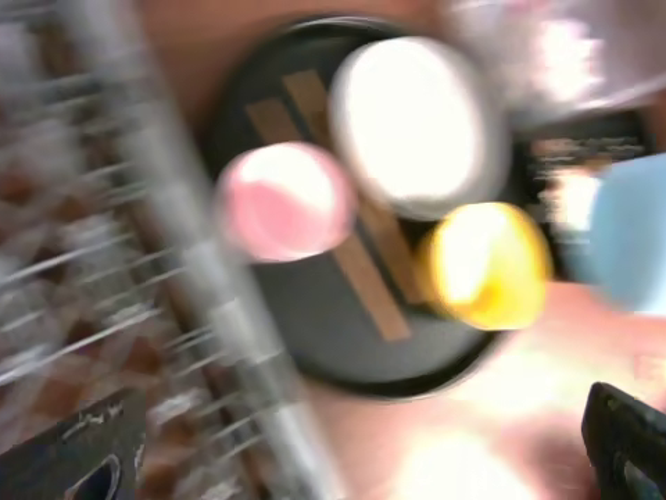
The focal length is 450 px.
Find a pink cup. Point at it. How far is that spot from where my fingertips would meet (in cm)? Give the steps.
Where the fingertips would meet: pixel (363, 410), depth ≈ 9.5 cm
Pink cup: pixel (285, 202), depth ≈ 29.6 cm
Forward = object depth - fingertip depth = 29.6 - 9.5 = 20.1 cm
Right of the fingertips ≈ -5.4 cm
Down from the fingertips ≈ -6.6 cm
Straight-line distance = sqrt(forward^2 + right^2 + down^2) = sqrt(20.1^2 + (-5.4)^2 + (-6.6)^2) = 21.8 cm
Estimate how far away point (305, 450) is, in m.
0.298
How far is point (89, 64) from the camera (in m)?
0.313
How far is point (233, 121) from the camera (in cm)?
36.9
